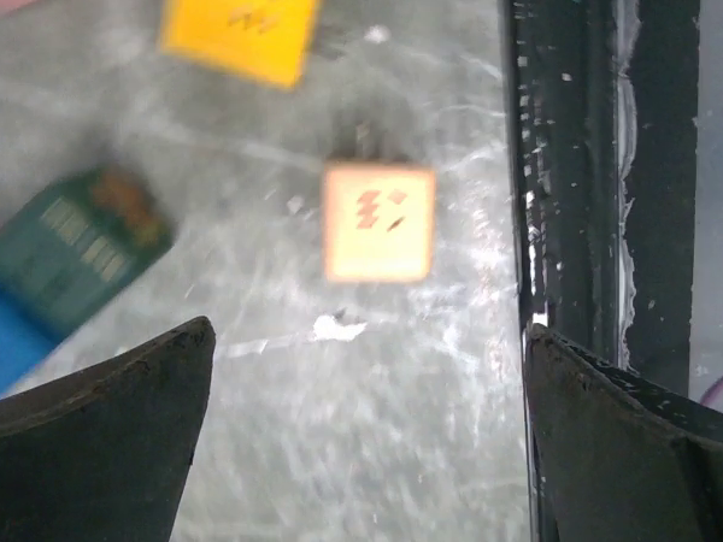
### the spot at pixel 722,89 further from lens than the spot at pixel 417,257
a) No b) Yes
b

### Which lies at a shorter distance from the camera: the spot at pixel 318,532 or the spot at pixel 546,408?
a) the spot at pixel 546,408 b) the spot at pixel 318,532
a

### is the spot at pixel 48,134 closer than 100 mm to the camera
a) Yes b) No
b

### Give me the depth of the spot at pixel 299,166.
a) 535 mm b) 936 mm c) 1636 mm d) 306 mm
d

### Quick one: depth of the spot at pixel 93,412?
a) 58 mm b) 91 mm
b

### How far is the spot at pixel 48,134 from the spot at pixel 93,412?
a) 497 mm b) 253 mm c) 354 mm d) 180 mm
b

